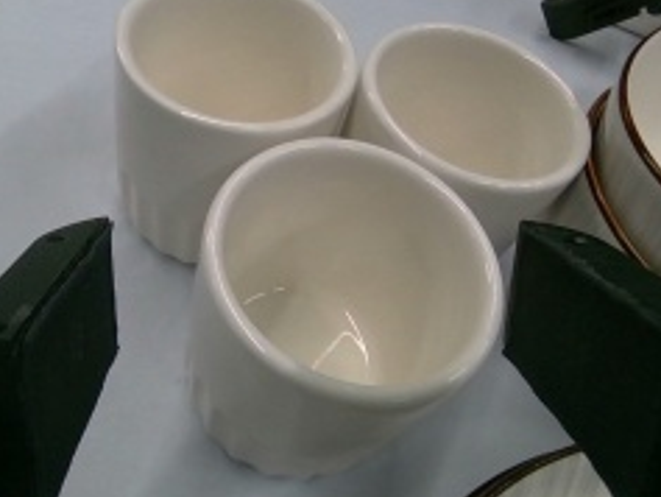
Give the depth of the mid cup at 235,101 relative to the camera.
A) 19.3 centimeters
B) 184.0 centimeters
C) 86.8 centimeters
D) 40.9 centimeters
A
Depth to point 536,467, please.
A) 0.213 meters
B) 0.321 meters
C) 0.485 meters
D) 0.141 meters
D
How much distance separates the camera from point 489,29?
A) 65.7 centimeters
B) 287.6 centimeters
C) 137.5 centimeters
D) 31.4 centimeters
D
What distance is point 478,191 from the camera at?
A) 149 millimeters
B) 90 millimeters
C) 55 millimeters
A
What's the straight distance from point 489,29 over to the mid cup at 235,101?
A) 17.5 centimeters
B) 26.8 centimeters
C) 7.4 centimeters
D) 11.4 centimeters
A
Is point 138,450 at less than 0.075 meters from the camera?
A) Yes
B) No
B
